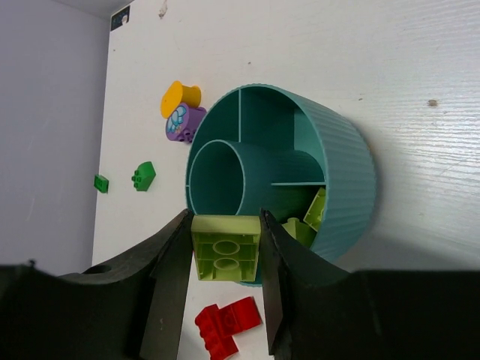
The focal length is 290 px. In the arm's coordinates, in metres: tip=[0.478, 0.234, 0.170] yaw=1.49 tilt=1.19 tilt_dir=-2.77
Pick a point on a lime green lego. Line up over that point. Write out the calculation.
Lime green lego: pixel (225, 241)
Spot straight below the gripper: (227, 217)
Error right in the image ≈ 0.004 m
Error up in the image ≈ -0.011 m
Image right, in the arm's axes = (cos(yaw), sin(yaw)) = (cos(1.49), sin(1.49)) = (0.081, 0.997)
Image up, in the arm's axes = (-sin(yaw), cos(yaw)) = (-0.997, 0.081)
Move = error right · image right + error up · image up = 0.004 · (0.081, 0.997) + (-0.011) · (-0.997, 0.081) = (0.011, 0.003) m
Goal = tip + move = (0.478, 0.234) + (0.011, 0.003) = (0.489, 0.237) m
Distance to move = √(0.011² + 0.003²) = 0.011 m
Lined up already (within 0.02 m)? 0.011 < 0.02, so yes
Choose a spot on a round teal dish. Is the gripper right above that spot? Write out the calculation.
Round teal dish: pixel (352, 172)
Spot straight below the gripper: (227, 217)
Error right in the image ≈ 0.026 m
Error up in the image ≈ 0.029 m
Image right, in the arm's axes = (cos(yaw), sin(yaw)) = (cos(1.49), sin(1.49)) = (0.081, 0.997)
Image up, in the arm's axes = (-sin(yaw), cos(yaw)) = (-0.997, 0.081)
Move = error right · image right + error up · image up = 0.026 · (0.081, 0.997) + 0.029 · (-0.997, 0.081) = (-0.027, 0.028) m
Goal = tip + move = (0.478, 0.234) + (-0.027, 0.028) = (0.451, 0.262) m
Distance to move = √((-0.027)² + 0.028²) = 0.039 m
Lined up (within 0.02 m)? 0.039 ≥ 0.02, so no
